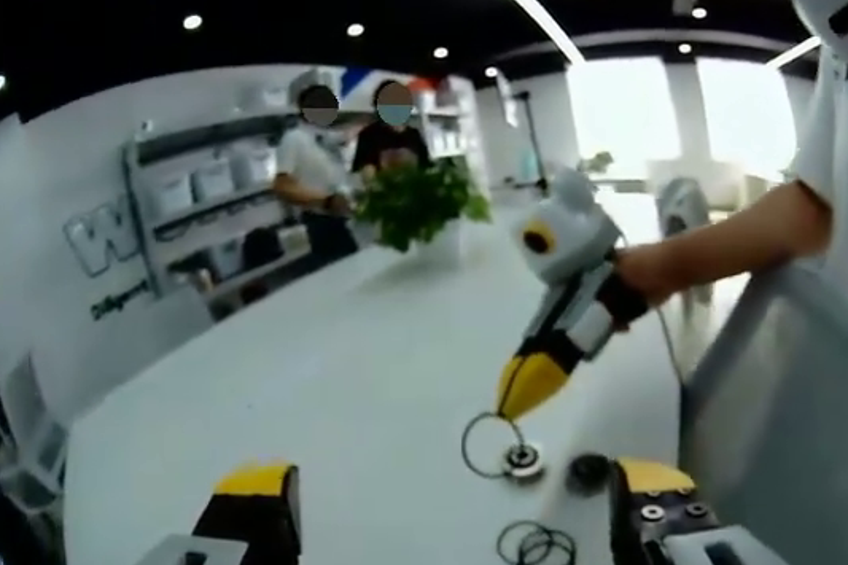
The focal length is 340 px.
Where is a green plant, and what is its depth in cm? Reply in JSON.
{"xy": [409, 201], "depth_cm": 83.9}
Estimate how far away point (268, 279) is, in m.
2.436
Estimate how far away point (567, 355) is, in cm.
21.2
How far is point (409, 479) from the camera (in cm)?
30.4
